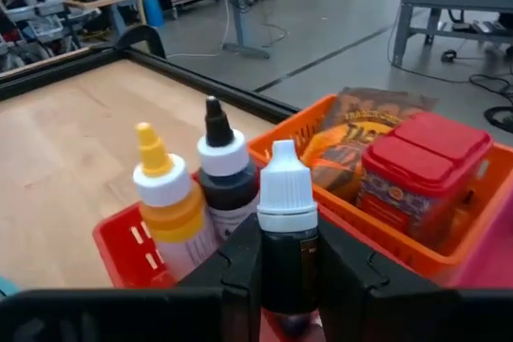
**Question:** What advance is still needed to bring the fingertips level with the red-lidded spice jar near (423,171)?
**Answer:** ~4.5 cm

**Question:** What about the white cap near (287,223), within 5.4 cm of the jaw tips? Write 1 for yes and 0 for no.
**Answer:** 1

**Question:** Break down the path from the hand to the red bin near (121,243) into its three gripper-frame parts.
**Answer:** left 9.3 cm, down 5.3 cm and forward 6.7 cm

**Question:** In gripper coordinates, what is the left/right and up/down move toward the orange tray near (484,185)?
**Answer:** right 15.0 cm and down 2.7 cm

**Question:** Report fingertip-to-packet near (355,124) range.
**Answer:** ~17.3 cm

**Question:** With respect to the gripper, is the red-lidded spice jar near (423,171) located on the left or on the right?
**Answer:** right

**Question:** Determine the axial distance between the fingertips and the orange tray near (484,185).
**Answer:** ~9.8 cm

